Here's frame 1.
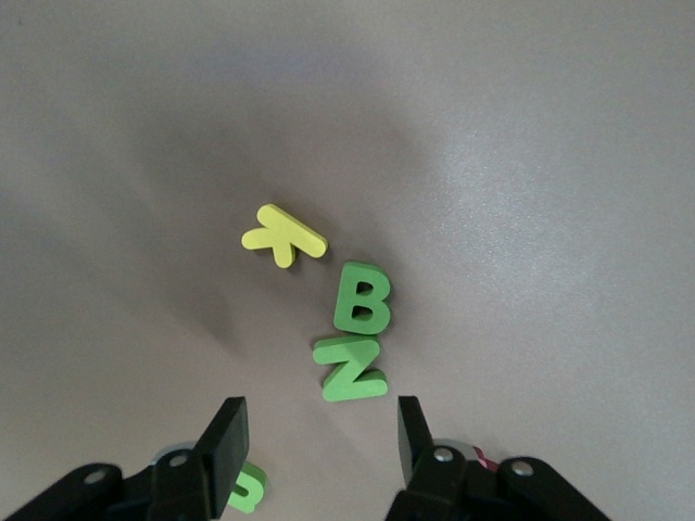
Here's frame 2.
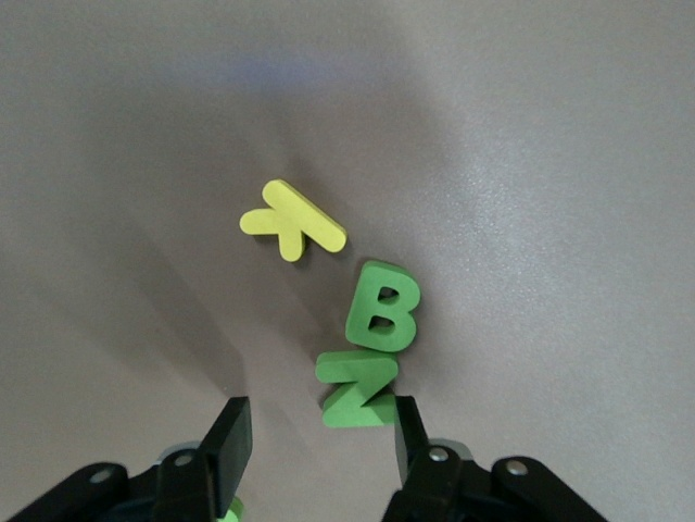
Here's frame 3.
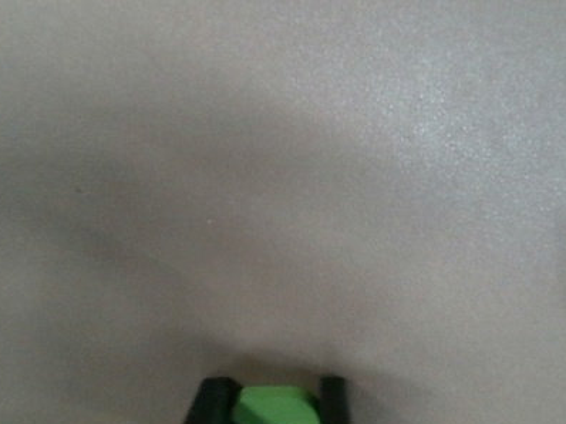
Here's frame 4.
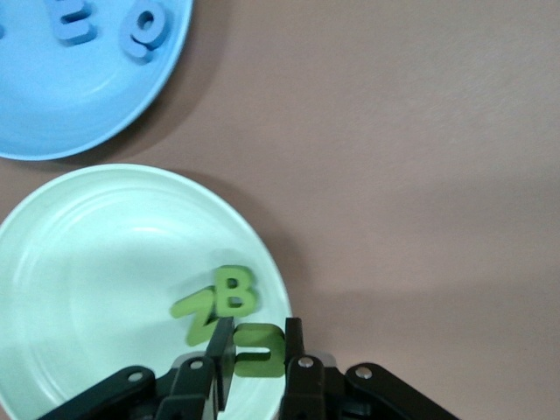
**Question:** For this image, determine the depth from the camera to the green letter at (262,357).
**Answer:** 14.2 centimeters

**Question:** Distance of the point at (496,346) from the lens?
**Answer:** 20.3 centimeters

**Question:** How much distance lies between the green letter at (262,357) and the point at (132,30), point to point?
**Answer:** 19.4 centimeters

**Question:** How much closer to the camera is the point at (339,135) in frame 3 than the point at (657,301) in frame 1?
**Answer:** 3.9 centimeters

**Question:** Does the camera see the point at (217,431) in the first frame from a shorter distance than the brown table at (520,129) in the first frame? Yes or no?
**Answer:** yes

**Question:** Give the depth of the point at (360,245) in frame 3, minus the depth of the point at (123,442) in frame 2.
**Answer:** -3.3 centimeters

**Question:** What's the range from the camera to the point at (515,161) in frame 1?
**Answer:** 17.4 centimeters

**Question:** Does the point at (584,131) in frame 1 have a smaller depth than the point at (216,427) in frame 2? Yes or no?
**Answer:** no

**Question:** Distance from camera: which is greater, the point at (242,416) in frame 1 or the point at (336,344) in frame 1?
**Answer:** the point at (336,344) in frame 1

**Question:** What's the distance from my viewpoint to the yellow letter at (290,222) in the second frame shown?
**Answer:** 14.4 centimeters

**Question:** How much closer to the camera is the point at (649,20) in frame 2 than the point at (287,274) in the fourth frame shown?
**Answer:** 8.5 centimeters

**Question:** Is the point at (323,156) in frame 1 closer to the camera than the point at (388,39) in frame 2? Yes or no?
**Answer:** no

